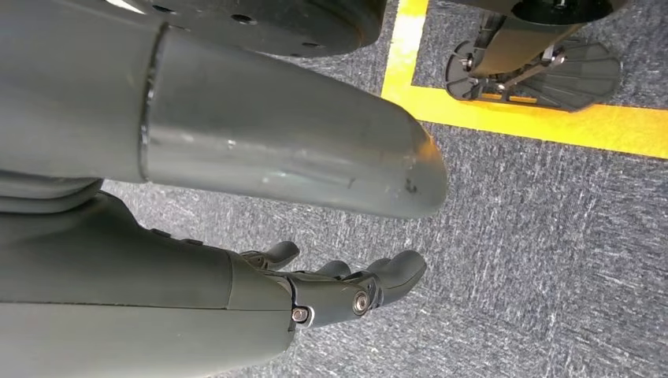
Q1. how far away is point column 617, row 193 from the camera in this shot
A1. About 50.8 cm.

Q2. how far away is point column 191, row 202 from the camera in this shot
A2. About 122.2 cm.

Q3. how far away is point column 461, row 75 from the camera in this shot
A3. About 61.7 cm.

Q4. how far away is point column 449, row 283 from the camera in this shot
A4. About 67.6 cm.

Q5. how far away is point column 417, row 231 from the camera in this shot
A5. About 71.1 cm.

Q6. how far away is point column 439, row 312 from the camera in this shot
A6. About 69.0 cm.

